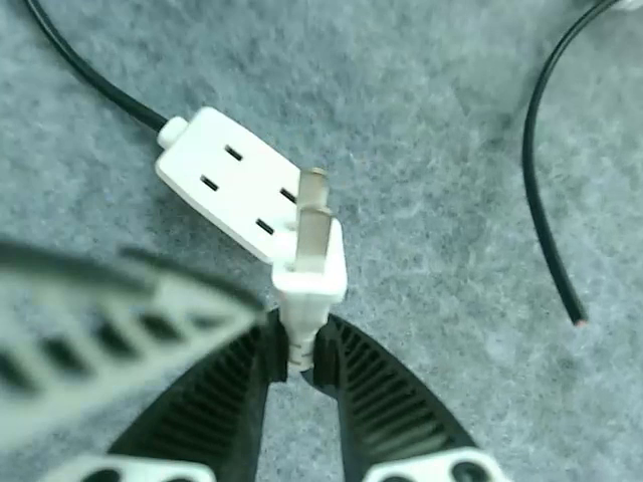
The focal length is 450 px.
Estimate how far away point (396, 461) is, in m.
0.078
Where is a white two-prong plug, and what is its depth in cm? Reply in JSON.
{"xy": [309, 263], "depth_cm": 10.3}
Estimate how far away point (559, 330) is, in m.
0.164
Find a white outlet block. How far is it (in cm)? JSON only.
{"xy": [226, 181], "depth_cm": 13.8}
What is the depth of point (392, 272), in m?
0.160
